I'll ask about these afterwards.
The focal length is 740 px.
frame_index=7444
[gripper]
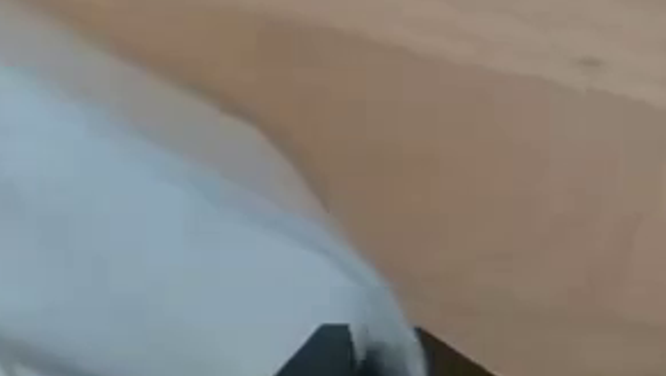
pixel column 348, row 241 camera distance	16.0 cm
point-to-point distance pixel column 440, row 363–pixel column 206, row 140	8.0 cm
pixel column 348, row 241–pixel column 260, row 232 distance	2.0 cm
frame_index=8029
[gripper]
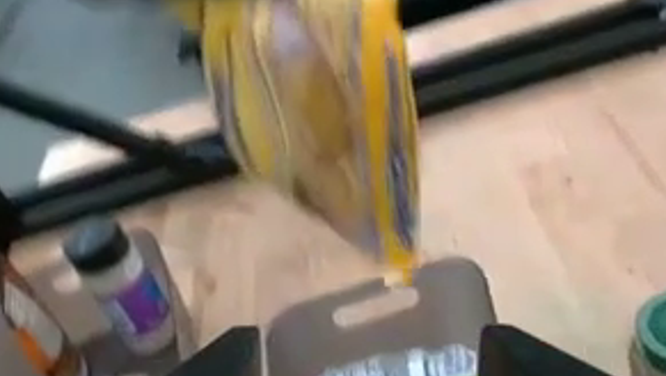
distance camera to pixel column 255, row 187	73.0 cm
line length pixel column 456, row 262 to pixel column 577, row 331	10.5 cm
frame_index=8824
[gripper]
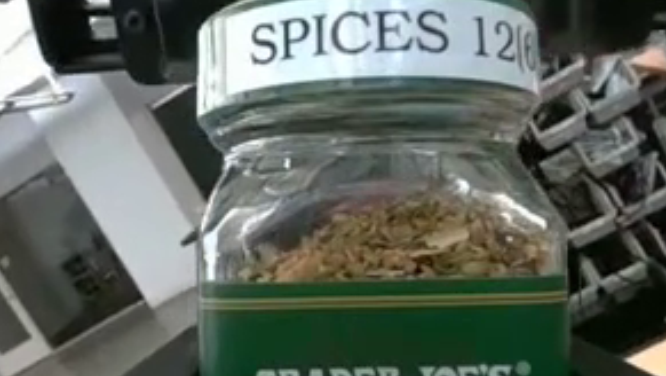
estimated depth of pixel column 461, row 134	8.7 cm
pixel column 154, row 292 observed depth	512.2 cm
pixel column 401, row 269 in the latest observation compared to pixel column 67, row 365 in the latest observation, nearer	pixel column 401, row 269 in the latest observation
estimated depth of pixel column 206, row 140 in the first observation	15.1 cm
